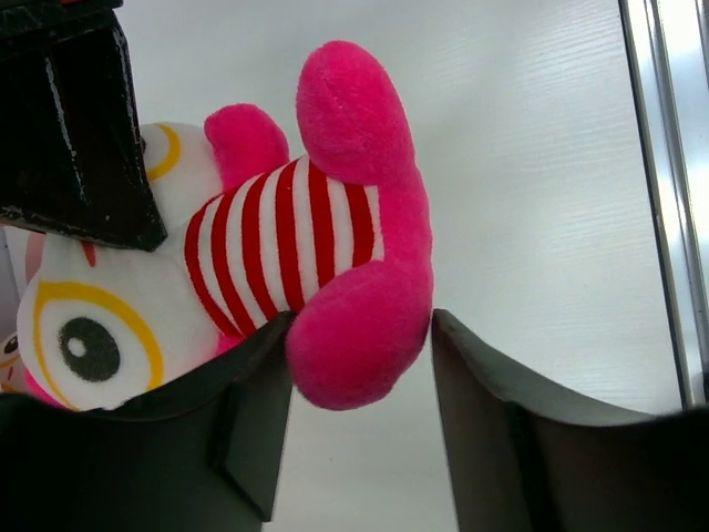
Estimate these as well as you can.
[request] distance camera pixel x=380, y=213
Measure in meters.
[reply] 0.133 m.
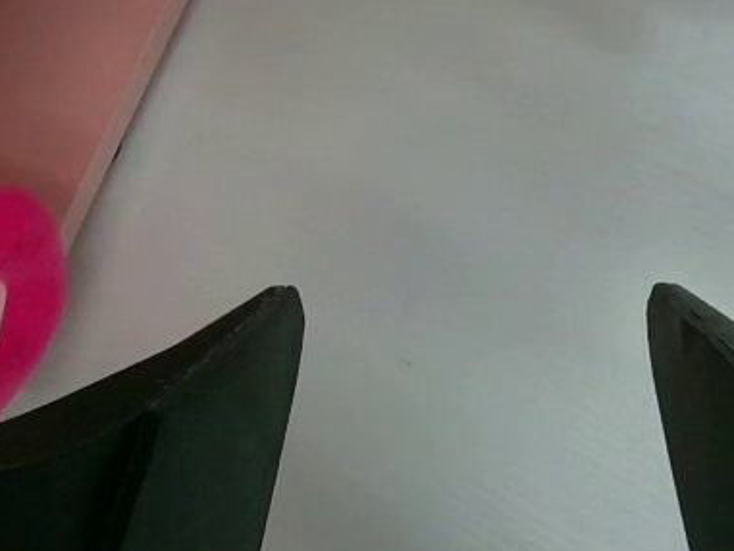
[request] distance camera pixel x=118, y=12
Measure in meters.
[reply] 0.381 m.
